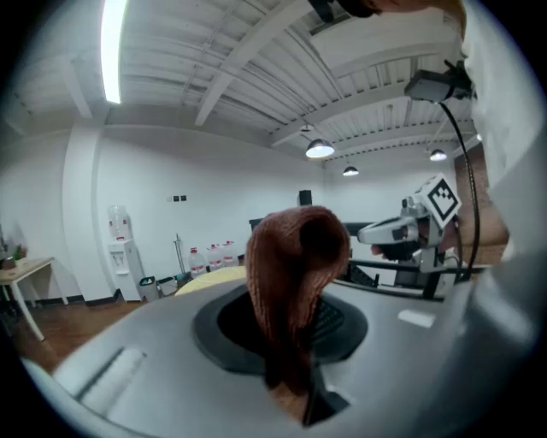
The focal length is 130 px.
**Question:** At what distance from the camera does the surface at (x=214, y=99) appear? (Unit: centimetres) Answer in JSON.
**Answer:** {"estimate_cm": 123}

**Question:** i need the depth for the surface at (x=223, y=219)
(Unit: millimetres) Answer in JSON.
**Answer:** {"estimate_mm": 2164}

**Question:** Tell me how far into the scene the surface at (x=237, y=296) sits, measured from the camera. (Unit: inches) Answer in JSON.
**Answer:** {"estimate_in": 3}

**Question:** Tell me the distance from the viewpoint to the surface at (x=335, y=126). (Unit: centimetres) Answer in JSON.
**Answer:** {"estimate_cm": 236}

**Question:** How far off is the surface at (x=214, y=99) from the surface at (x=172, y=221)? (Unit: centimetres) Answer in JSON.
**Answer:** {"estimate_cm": 176}

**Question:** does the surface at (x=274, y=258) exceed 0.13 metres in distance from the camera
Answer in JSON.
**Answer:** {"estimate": false}

